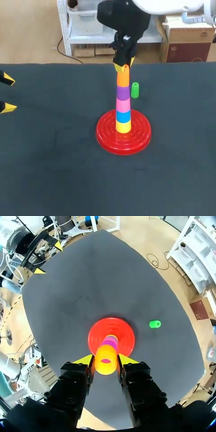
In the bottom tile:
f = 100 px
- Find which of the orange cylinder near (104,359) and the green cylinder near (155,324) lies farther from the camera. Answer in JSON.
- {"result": "green cylinder"}
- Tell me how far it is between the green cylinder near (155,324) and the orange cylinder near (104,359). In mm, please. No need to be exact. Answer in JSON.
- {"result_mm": 264}
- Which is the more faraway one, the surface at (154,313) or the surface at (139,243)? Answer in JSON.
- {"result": "surface at (139,243)"}
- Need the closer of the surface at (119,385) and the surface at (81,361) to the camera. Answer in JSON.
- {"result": "surface at (81,361)"}
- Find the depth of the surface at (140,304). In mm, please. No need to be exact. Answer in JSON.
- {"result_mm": 347}
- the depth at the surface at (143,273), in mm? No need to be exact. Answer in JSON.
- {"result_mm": 348}
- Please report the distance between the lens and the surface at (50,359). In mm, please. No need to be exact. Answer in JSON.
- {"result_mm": 369}
